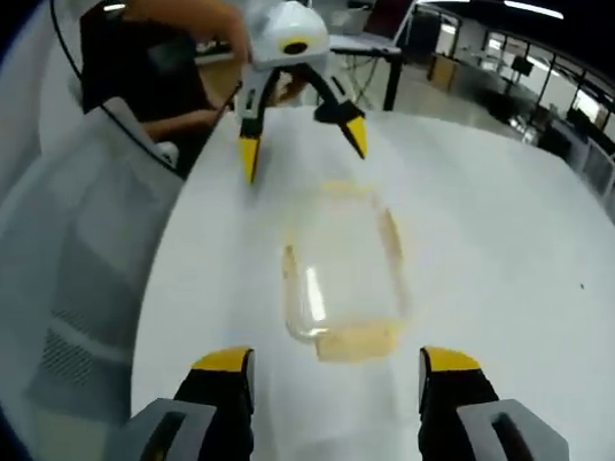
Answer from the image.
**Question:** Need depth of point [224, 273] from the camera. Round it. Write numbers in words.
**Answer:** twenty-two centimetres

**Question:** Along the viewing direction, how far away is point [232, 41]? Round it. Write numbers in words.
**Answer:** twenty-three centimetres

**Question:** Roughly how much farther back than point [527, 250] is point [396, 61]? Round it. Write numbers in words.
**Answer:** thirty-five centimetres

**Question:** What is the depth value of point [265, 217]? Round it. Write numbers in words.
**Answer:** twenty-seven centimetres

